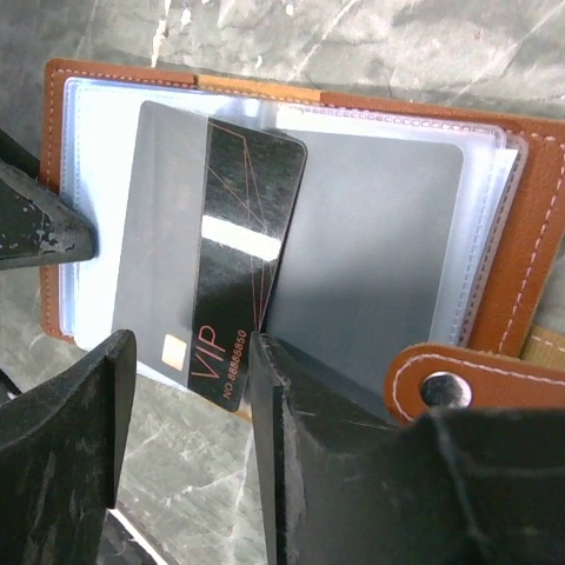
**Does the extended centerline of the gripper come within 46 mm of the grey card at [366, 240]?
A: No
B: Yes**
A

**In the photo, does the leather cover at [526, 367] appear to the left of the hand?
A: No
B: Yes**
A

